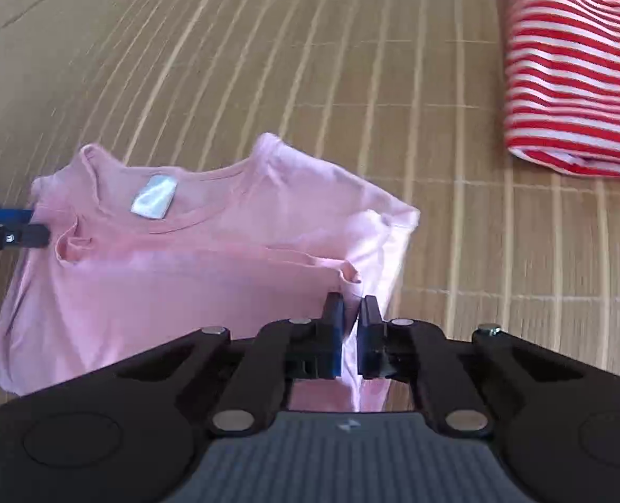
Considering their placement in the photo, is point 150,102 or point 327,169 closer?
point 327,169

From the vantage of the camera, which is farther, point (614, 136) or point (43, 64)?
point (43, 64)

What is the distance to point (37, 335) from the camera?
0.24 meters

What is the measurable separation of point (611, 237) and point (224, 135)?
264 millimetres

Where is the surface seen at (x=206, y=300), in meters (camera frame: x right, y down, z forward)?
(-0.055, 0.026, 0.202)

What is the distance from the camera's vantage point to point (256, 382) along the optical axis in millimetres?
71

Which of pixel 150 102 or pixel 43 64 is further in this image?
pixel 43 64

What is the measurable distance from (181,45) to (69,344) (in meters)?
0.29

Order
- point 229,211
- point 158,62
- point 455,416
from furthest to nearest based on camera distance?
point 158,62 > point 229,211 > point 455,416

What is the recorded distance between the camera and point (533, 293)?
0.593 ft

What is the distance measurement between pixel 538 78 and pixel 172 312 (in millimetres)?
238

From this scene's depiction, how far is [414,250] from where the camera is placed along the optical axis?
0.21 m

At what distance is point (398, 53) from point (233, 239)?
0.17 meters

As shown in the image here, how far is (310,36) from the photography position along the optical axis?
0.933 ft

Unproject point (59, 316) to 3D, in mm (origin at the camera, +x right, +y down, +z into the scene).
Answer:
(-179, 49, 238)

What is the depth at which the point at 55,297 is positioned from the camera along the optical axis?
0.24m

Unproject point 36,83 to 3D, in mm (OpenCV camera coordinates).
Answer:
(-402, -226, 430)

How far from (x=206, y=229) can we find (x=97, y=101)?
0.810 feet

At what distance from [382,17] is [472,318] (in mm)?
234

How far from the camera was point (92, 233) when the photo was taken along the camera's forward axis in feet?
0.82

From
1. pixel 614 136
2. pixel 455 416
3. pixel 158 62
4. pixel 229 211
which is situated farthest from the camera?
pixel 158 62

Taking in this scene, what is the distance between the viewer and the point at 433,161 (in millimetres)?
220

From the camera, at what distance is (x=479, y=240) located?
19.7 centimetres
